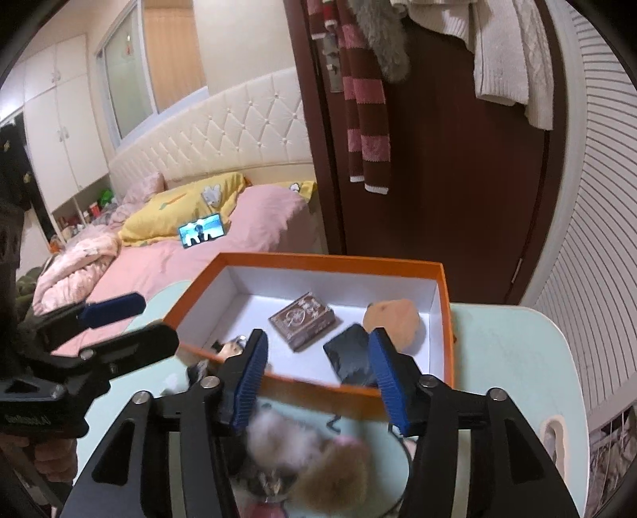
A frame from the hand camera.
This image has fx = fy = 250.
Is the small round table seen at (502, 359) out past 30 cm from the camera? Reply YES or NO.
NO.
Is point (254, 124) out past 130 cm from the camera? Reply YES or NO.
NO.
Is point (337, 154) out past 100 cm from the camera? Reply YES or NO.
NO.
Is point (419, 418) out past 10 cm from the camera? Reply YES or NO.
NO.
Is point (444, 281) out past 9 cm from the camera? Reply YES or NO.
YES.
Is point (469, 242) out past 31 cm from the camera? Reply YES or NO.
YES.
